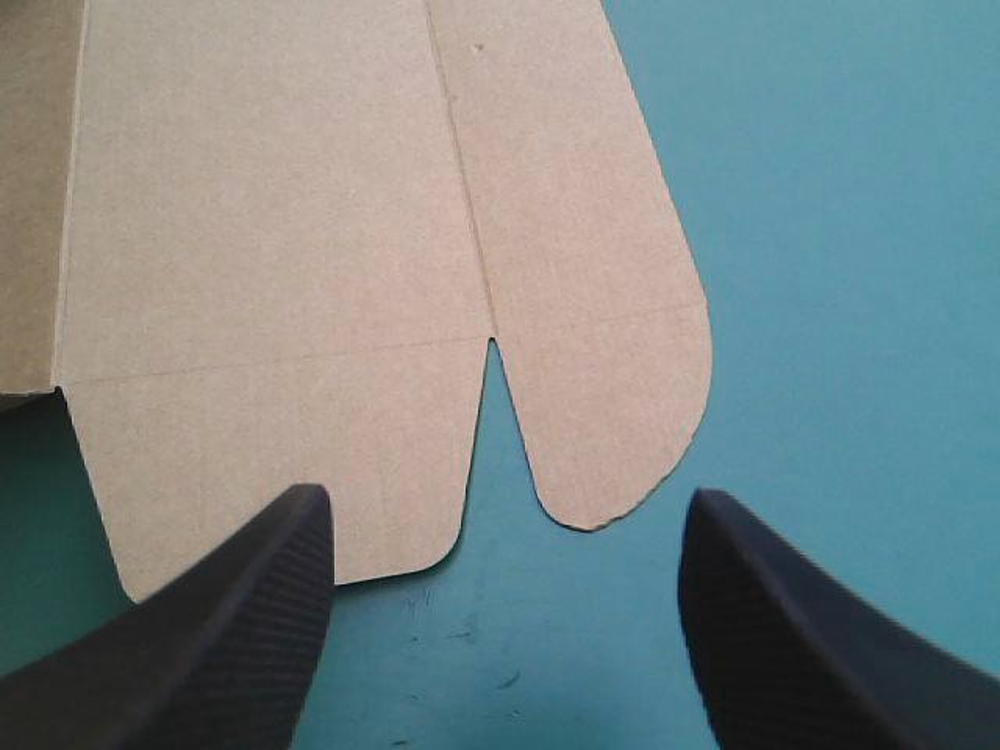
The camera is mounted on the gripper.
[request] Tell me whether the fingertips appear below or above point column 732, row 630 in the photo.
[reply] Above
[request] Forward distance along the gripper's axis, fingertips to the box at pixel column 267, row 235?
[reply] Approx. 25.3 centimeters
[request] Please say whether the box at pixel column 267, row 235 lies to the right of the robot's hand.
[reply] No
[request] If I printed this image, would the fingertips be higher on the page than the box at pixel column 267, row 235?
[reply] No
